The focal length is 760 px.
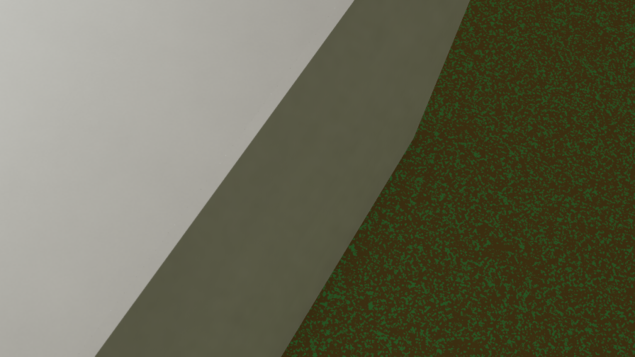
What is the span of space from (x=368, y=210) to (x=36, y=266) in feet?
1.936

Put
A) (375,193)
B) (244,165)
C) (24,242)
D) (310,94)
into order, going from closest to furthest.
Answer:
(24,242) < (244,165) < (310,94) < (375,193)

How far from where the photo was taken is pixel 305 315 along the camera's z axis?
2.429 ft

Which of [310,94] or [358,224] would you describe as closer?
[310,94]

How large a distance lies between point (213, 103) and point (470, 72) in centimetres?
69.8

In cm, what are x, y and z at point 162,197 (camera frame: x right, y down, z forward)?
(-4.6, 0.6, 22.8)

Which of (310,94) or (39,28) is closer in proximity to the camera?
(39,28)

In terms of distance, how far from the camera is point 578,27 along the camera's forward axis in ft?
3.104

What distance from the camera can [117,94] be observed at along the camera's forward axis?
9.55 inches

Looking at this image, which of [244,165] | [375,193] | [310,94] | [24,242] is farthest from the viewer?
[375,193]

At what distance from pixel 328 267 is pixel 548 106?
358 millimetres

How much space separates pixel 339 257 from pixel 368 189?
0.113 meters

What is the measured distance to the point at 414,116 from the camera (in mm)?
728

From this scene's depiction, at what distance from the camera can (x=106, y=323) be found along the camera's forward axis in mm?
210

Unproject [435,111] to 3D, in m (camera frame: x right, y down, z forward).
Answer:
(0.135, -0.076, 0.872)

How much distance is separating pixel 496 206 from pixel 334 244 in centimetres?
24.9

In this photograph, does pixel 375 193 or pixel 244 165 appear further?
pixel 375 193

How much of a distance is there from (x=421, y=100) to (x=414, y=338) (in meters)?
0.234

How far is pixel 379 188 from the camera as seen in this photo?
780mm

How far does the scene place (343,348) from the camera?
0.740 m

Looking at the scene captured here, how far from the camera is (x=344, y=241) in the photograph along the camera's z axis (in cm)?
71.5

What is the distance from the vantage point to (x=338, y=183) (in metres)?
0.475

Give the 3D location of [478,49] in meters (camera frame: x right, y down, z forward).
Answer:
(0.193, -0.154, 0.917)
